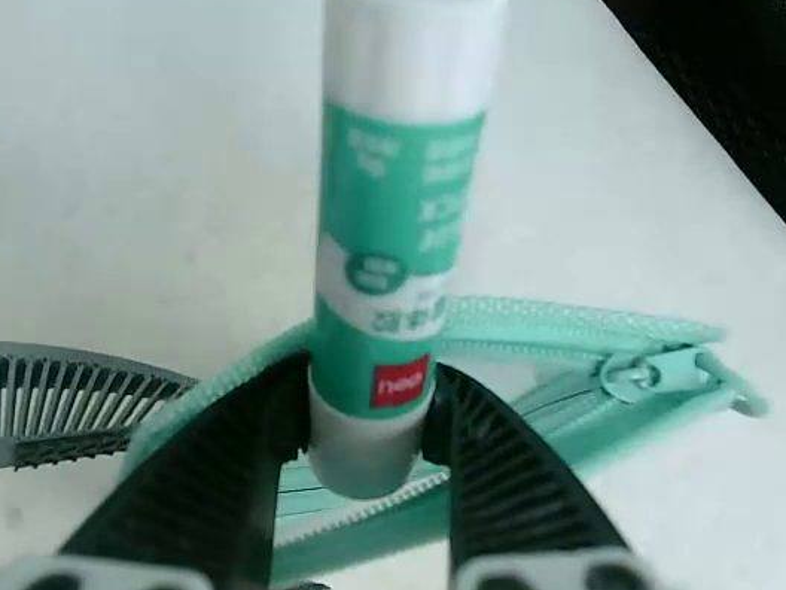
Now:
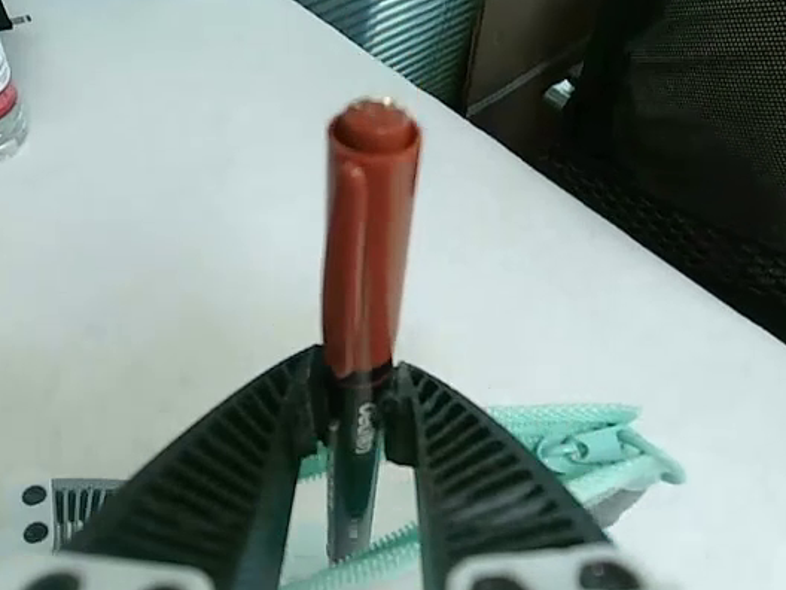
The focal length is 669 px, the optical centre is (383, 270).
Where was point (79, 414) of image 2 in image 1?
[111, 181]
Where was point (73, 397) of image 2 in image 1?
[106, 157]
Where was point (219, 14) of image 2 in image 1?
out of view
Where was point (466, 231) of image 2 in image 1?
[608, 55]
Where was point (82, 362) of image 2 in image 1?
[120, 117]
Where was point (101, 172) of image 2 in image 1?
out of view
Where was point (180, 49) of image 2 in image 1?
out of view
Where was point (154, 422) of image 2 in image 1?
[195, 210]
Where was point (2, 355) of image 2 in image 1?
[25, 85]
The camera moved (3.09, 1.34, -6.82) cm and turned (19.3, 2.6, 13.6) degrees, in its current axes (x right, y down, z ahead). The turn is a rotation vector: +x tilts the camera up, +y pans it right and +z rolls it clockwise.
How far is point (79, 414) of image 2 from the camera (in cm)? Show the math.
Match in image 1: (111, 181)
Lens distortion: small
Corrected for the turn = (111, 181) rotated by (-19.3, -2.6, -13.6) degrees = (80, 482)
Shift in y = 482 - 414 = 68 px
Pixels from centre = 482 - 270 = 212 px
Depth = (focal length * move down - pixels from centre * move ahead) / shift = (669 * 1.34 - 212 * (-6.82)) / 68 = (896.46 - (-1445.84)) / 68 = 2342.3 / 68 = 34.4 cm
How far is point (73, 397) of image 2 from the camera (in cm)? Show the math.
Match in image 1: (106, 157)
Lens distortion: small
Corrected for the turn = (106, 157) rotated by (-19.3, -2.6, -13.6) degrees = (72, 458)
Shift in y = 458 - 397 = 61 px
Pixels from centre = 458 - 270 = 188 px
Depth = (focal length * move down - pixels from centre * move ahead) / shift = (669 * 1.34 - 188 * (-6.82)) / 61 = (896.46 - (-1282.16)) / 61 = 2178.62 / 61 = 35.7 cm
